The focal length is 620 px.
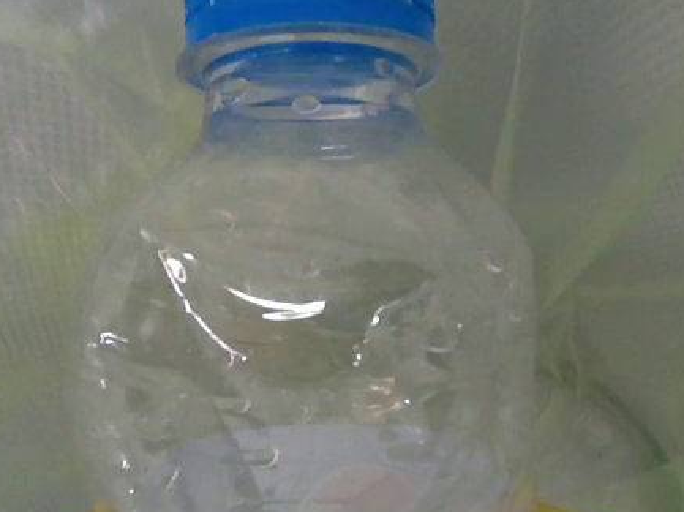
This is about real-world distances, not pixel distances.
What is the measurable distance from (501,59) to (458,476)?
0.123m

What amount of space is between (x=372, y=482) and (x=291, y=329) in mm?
19

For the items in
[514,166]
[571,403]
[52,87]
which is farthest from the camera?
[571,403]

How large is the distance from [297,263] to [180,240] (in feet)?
0.050

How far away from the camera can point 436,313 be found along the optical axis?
0.073 m

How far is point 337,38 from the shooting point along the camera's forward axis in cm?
7.7

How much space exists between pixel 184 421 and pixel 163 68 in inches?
4.44

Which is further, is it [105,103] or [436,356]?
[105,103]

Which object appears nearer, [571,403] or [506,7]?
[506,7]

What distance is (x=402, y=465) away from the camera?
6.6 cm

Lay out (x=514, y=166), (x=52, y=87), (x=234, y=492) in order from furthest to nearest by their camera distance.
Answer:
(x=514, y=166)
(x=52, y=87)
(x=234, y=492)

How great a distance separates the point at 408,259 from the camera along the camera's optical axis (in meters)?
0.074

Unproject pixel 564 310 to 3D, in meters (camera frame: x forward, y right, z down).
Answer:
(0.249, 0.089, 0.022)

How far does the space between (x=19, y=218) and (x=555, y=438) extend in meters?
0.260

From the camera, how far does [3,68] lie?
0.138m

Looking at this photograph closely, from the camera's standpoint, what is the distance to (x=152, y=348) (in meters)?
0.070

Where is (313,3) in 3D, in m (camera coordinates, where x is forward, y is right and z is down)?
(0.074, -0.003, -0.029)

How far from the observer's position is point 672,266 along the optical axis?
18.5 centimetres

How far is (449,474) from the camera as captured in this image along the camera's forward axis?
2.63 inches

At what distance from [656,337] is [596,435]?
0.336ft

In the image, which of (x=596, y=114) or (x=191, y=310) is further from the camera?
(x=596, y=114)

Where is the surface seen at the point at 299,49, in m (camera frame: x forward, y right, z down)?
(0.077, -0.005, -0.025)

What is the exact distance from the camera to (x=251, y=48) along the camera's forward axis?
0.077 metres
